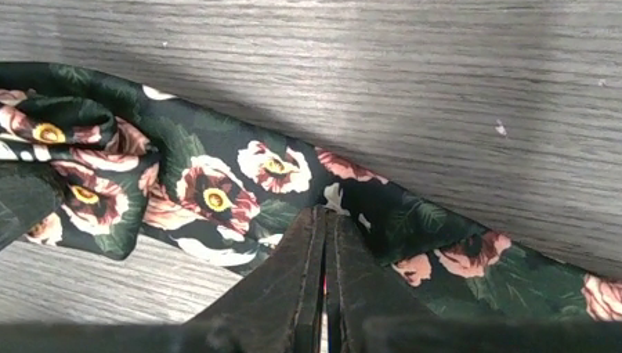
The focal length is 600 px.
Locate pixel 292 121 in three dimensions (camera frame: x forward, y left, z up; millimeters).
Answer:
(150, 4, 14)

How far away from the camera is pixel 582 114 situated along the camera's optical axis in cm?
11.8

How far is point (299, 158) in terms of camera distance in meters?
0.147

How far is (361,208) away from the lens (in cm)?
14.3

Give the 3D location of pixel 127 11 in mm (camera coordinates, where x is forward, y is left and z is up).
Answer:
(158, 48, 43)

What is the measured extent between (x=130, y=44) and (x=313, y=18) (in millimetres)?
56

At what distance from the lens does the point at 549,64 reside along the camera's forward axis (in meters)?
0.117

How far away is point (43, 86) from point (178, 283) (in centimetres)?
7.7

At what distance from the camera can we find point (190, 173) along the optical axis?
0.158 meters

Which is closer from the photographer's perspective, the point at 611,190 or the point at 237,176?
the point at 611,190

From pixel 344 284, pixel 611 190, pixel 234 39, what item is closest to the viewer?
pixel 344 284

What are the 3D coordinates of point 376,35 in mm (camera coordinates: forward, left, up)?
(130, -15, 31)

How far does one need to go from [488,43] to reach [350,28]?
0.031 meters

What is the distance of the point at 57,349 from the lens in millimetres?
34

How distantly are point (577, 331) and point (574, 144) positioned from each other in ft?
0.320

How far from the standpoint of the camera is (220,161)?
0.153 metres

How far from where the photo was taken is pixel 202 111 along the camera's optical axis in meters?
0.153

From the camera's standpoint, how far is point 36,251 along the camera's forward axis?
225 mm

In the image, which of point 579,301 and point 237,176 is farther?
point 237,176

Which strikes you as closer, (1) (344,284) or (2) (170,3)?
(1) (344,284)

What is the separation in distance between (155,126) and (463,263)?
84 mm

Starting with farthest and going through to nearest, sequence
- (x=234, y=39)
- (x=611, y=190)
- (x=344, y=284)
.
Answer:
(x=234, y=39) > (x=611, y=190) > (x=344, y=284)
